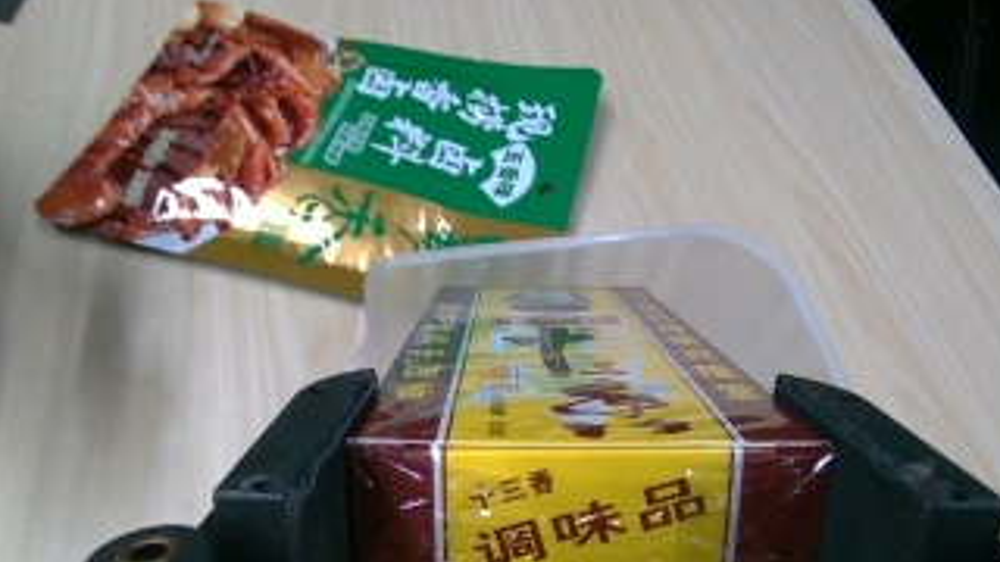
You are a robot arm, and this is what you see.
**Question:** What is the longest dimension of the green packet?
**Answer:** 22.6 centimetres

**Question:** Compute the norm of the vector from the green packet at (301, 157) to the box at (585, 469).
**Answer:** 28.1 centimetres

**Question:** Which has more distance from the camera: the green packet or the box at (585, 469)?
**Answer:** The green packet

